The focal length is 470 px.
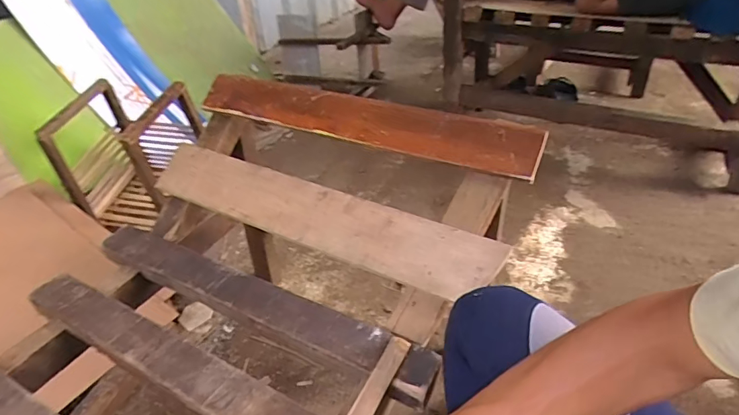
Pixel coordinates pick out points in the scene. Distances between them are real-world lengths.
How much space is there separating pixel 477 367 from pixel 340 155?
3.461 feet

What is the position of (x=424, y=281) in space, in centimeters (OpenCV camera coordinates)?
(7.5, 10.2, 65.2)

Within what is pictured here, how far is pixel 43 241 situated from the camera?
1107 millimetres

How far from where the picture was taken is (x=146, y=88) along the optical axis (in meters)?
1.540

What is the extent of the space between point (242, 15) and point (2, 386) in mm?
1812

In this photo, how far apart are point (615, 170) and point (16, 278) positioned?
1788 millimetres

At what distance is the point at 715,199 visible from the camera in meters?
1.506

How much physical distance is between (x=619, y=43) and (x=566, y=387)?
1.394 metres

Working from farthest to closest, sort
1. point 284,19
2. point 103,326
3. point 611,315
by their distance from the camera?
1. point 284,19
2. point 103,326
3. point 611,315

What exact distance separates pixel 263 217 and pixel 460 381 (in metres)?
0.401

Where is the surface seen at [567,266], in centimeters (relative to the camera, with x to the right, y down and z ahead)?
(50.8, 15.1, 121.9)

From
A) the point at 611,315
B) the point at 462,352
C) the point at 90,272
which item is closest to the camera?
the point at 611,315

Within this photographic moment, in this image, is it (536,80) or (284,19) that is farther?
(536,80)

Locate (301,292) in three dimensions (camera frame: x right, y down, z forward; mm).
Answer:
(-165, 206, 1151)

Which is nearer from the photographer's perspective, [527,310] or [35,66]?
[527,310]

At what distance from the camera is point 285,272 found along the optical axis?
1212 millimetres

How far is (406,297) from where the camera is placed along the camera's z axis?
660 millimetres

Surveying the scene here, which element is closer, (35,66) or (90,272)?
(90,272)

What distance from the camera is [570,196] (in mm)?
1494

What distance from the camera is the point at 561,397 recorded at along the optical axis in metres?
0.393

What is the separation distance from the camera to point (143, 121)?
1081 millimetres

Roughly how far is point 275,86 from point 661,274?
1.048 metres

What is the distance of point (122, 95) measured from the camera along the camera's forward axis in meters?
1.509
